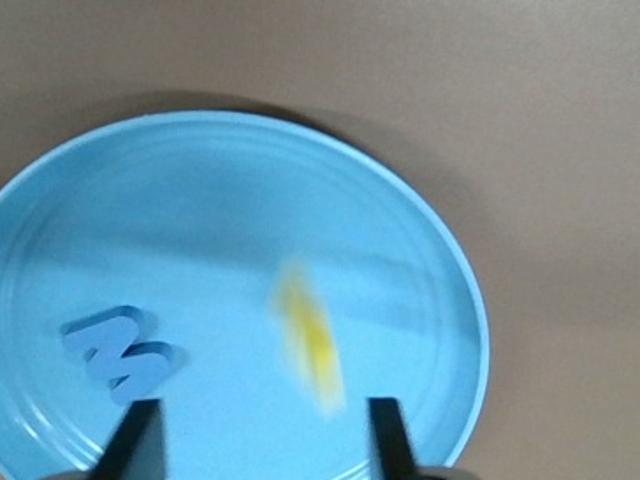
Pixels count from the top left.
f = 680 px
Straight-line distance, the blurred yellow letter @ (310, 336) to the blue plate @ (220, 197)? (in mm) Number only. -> 67
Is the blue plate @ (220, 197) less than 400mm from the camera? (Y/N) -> Y
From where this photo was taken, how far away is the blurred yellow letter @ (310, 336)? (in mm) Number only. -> 270
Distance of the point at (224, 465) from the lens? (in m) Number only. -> 0.295
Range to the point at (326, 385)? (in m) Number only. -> 0.279
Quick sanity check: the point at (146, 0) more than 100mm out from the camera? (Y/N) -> Y
